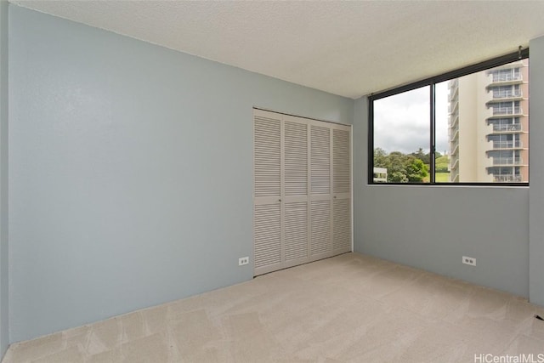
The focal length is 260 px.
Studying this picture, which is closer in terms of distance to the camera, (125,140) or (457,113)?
(125,140)

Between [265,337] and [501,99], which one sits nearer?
[265,337]

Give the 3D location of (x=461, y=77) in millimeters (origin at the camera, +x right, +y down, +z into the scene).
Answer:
(2286, -1253, 3170)

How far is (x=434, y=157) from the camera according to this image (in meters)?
3.40

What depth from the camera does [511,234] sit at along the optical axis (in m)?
2.71

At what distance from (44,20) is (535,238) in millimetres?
4646

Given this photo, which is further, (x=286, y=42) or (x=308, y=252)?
(x=308, y=252)

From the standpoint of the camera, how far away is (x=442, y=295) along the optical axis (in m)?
2.70

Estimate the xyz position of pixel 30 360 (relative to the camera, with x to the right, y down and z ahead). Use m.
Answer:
(-1.63, 1.21, 1.76)

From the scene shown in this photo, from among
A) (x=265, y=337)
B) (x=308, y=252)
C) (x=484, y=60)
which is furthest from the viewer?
(x=308, y=252)

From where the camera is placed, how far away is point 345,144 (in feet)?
14.0

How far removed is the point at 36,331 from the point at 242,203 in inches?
79.5

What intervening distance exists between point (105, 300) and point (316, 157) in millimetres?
2990

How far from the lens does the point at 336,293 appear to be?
2.77 m

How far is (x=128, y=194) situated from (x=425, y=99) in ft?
12.2

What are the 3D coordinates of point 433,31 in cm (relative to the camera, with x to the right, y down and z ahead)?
(142, -132, 230)

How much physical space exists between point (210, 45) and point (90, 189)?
170 cm

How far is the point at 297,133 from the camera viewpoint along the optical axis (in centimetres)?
366

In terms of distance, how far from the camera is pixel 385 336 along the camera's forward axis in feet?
6.61

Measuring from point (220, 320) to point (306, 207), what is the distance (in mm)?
1979

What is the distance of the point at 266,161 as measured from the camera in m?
3.35

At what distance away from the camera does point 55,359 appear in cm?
178

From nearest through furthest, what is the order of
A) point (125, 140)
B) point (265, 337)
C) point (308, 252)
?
point (265, 337), point (125, 140), point (308, 252)
